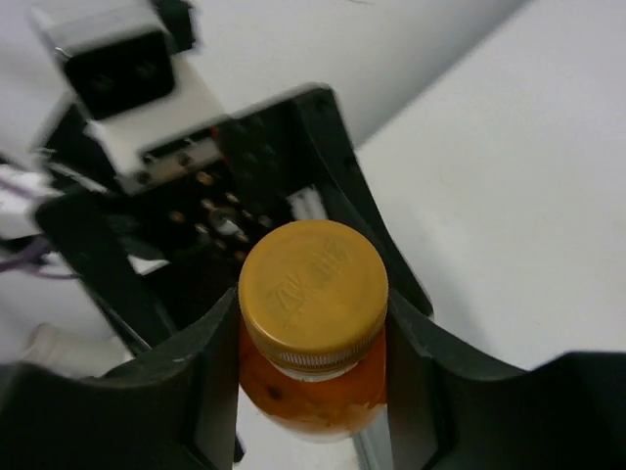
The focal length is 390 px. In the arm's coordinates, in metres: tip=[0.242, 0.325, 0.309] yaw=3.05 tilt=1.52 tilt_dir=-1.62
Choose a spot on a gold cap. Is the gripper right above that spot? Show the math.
Gold cap: at (313, 289)
Where the gripper would land: (527, 431)
Gap right in the picture ≈ 0.023 m, after correcting for the viewing angle (in raw pixels, the point is left of the landing spot)
Gap up in the picture ≈ -0.018 m, after correcting for the viewing angle (in raw pixels, the point is above the landing spot)
Picture right, in the arm's axes = (cos(yaw), sin(yaw)) = (cos(3.05), sin(3.05)) = (-0.996, 0.091)
Picture up, in the arm's axes = (-sin(yaw), cos(yaw)) = (-0.091, -0.996)
Move = gap right × picture right + gap up × picture up = 0.023 × (-0.996, 0.091) + (-0.018) × (-0.091, -0.996) = (-0.021, 0.020) m
New position = tip + move = (0.242, 0.325) + (-0.021, 0.020) = (0.221, 0.345) m
Length of the move = √((-0.021)² + 0.020²) = 0.029 m
Lined up (within 0.02 m)? 0.029 ≥ 0.02, so no
